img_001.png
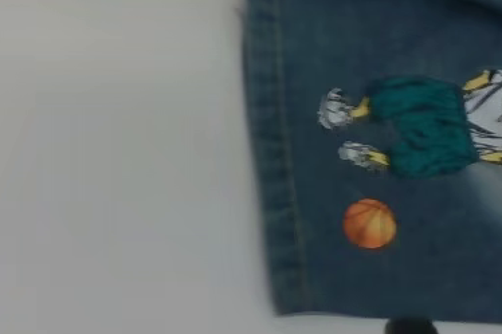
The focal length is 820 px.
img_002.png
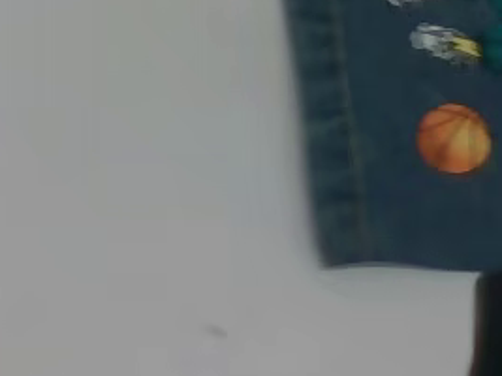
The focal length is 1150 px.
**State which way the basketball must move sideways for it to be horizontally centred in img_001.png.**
left

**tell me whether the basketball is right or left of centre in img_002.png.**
right

